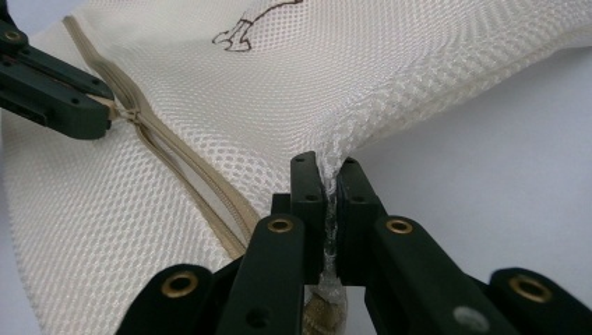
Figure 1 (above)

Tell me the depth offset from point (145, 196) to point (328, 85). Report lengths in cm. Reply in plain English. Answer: About 6.2 centimetres further away.
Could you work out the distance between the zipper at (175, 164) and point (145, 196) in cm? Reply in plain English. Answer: Close to 1.6 centimetres.
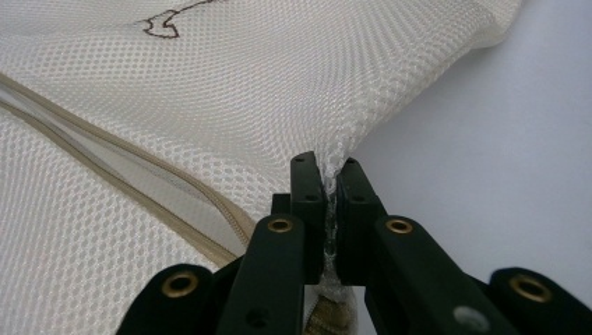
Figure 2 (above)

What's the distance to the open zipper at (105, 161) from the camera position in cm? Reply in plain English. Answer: 16.4 centimetres, roughly.
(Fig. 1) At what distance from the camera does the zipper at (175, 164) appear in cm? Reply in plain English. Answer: Estimated at 12.1 centimetres.
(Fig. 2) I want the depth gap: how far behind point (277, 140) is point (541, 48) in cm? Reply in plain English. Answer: Point (541, 48) sits 5.7 centimetres further back.
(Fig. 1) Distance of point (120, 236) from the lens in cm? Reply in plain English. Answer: Roughly 11.1 centimetres.
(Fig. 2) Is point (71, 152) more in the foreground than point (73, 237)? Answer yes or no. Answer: no
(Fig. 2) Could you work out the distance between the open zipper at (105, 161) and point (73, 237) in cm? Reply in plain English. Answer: Roughly 4.4 centimetres.
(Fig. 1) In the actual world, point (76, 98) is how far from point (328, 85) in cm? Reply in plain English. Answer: About 12.5 centimetres.
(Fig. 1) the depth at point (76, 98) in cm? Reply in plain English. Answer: Its depth is about 12.5 centimetres.
